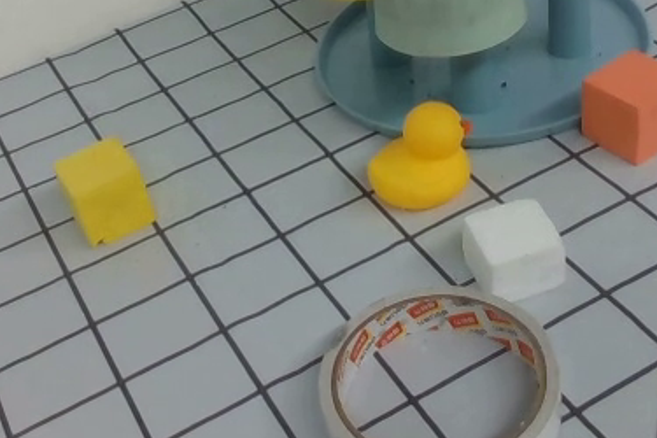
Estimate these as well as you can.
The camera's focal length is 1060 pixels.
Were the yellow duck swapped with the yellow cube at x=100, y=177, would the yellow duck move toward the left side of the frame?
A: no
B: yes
B

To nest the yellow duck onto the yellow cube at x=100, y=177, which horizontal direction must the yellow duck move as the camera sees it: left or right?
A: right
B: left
B

